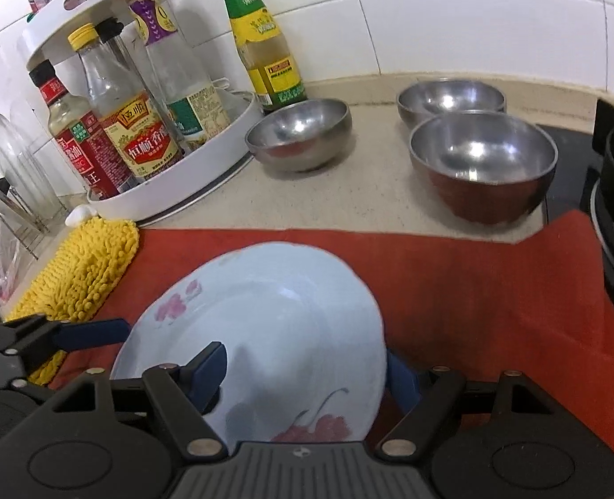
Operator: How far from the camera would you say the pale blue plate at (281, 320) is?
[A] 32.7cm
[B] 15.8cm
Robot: [B]
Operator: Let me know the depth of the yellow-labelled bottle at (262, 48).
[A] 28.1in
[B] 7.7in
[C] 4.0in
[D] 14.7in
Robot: [D]
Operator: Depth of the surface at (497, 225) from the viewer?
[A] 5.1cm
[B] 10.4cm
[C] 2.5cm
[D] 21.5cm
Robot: [D]
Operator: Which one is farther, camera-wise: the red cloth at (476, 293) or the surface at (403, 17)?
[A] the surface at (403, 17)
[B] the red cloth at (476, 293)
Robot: [A]
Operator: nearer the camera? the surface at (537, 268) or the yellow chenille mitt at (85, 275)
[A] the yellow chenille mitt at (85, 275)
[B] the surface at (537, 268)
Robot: [B]
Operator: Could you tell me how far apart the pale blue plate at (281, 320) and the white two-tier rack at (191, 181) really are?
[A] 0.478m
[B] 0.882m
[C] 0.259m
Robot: [C]
